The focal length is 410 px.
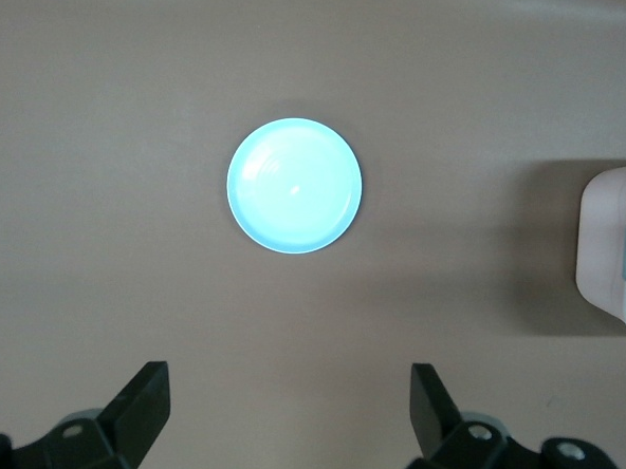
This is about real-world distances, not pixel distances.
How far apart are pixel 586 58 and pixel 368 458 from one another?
660mm

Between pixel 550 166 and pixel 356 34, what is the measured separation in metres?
0.33

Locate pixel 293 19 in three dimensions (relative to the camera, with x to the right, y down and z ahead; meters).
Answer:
(-0.027, -0.295, 0.557)

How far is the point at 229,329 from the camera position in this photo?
60.6 cm

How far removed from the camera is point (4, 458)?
0.10m

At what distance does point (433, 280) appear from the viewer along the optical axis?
1.951ft

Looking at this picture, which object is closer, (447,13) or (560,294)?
(447,13)

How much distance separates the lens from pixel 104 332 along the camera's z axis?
2.000 feet

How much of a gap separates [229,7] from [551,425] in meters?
0.77

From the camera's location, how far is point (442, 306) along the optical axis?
0.60m

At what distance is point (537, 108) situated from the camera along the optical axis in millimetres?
566

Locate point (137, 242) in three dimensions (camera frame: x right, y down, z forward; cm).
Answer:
(-25.4, 1.2, 59.4)

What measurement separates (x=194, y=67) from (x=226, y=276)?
29.8cm

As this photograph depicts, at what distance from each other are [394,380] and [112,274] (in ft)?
1.46

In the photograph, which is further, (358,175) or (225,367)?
(225,367)

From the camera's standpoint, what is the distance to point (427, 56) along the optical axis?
1.838ft

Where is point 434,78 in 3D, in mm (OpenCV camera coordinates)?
(168, -216, 563)

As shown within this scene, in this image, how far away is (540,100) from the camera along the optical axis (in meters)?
0.56

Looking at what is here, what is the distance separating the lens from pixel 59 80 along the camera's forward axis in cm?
57.1

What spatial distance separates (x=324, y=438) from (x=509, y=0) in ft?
2.24
